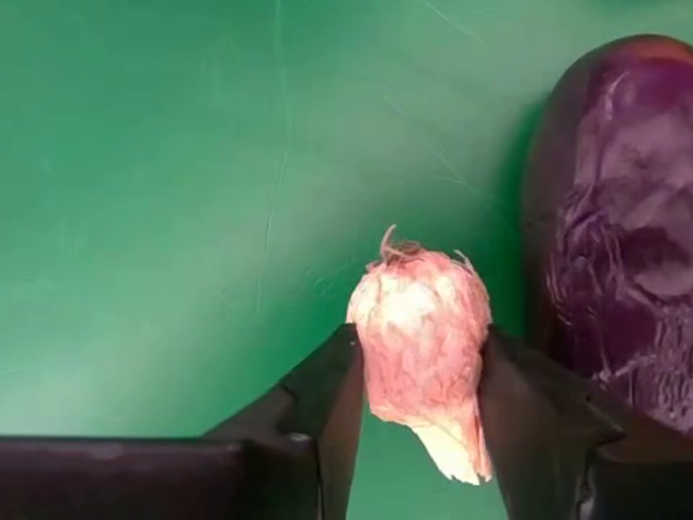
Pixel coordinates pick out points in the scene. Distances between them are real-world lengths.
* **Euclidean the point at (386, 200)–the point at (270, 286):** 40 mm.
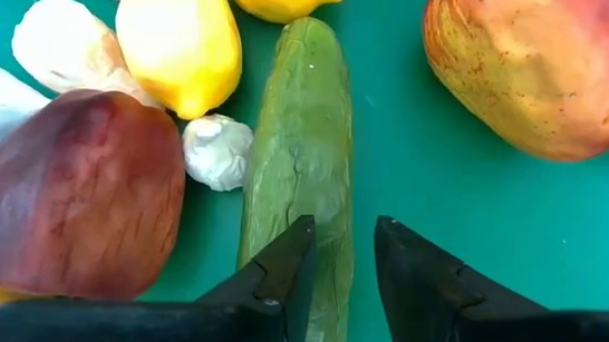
* **Euclidean the point at (440, 214)–the point at (205, 135):** 107 mm.
